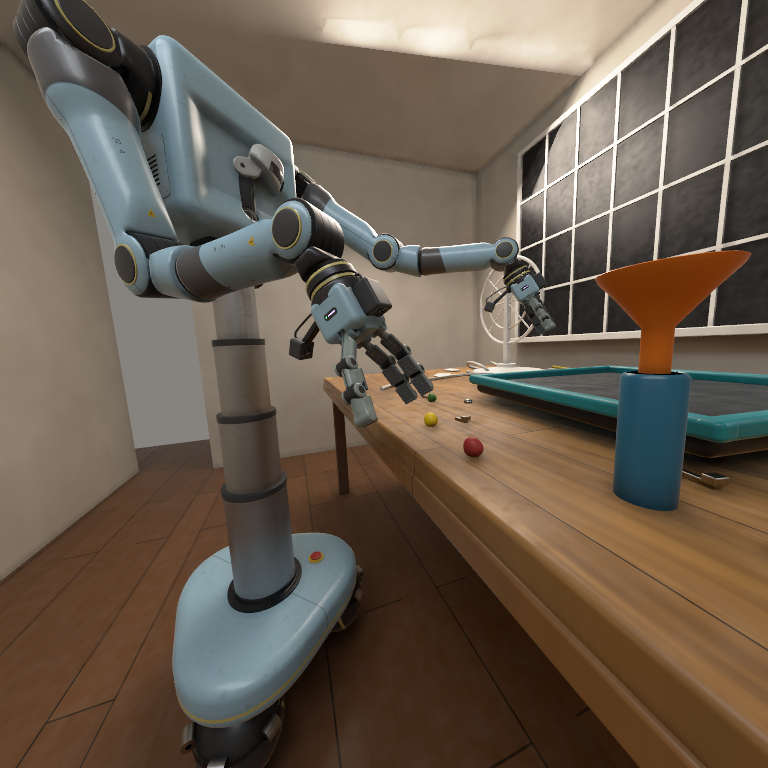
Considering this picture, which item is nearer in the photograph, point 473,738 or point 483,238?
point 473,738

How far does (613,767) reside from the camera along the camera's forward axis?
59.5 cm

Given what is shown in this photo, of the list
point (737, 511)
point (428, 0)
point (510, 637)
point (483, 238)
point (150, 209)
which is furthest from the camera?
point (483, 238)

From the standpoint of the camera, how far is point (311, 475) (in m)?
2.04

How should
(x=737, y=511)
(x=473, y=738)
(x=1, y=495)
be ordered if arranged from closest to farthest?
(x=737, y=511) → (x=473, y=738) → (x=1, y=495)

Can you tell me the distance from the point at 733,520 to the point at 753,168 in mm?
1752

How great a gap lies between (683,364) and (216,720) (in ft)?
7.02

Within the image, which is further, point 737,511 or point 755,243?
point 755,243

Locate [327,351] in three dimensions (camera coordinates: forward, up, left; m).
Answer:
(2.433, 0.284, 0.494)

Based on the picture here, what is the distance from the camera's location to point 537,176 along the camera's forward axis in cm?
203.9

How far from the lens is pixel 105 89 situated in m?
0.41

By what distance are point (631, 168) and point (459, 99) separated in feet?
3.82

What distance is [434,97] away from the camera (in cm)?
183.0

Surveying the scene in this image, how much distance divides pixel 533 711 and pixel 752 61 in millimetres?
2383

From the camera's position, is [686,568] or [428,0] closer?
[686,568]

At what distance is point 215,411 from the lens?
2.21 metres

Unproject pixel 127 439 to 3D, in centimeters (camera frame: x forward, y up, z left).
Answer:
(214.9, -42.9, 198.1)

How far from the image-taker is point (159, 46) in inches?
18.61

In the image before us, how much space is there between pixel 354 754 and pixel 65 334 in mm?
2367

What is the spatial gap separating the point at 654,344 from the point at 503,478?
211 millimetres

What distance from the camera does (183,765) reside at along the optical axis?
0.63m

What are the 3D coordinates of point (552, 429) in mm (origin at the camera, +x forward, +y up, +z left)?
(537, -88, -325)

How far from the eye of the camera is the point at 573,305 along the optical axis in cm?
186.6
